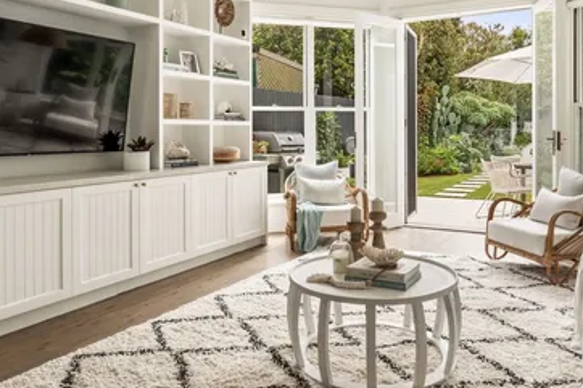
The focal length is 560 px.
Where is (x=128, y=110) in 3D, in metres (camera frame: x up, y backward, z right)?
(0.65, -4.36, -1.25)

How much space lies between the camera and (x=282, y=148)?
6.07 m

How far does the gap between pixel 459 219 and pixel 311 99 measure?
2381 mm

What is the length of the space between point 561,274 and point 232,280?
2448 millimetres

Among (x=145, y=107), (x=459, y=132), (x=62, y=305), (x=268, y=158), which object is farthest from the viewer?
(x=459, y=132)

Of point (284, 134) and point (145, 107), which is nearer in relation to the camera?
point (145, 107)

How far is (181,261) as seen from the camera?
445cm

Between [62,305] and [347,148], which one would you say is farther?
[347,148]

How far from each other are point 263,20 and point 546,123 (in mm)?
3070

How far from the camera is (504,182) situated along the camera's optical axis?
697cm

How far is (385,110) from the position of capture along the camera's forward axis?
20.3ft

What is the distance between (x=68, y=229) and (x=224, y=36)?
2341 mm

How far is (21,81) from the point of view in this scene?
3478mm

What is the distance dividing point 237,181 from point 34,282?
203 centimetres

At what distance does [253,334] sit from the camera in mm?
3111

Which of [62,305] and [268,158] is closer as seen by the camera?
[62,305]

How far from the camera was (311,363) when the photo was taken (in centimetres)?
272

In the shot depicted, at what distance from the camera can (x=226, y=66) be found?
522cm

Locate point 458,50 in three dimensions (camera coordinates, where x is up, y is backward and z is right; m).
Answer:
(2.68, -10.16, 3.12)

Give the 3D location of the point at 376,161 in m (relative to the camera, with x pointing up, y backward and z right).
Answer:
(0.36, -6.19, 0.94)

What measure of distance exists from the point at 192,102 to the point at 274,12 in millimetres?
1540

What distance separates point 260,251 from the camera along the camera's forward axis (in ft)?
17.1

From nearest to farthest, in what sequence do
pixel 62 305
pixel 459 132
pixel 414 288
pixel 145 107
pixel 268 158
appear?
pixel 414 288 < pixel 62 305 < pixel 145 107 < pixel 268 158 < pixel 459 132
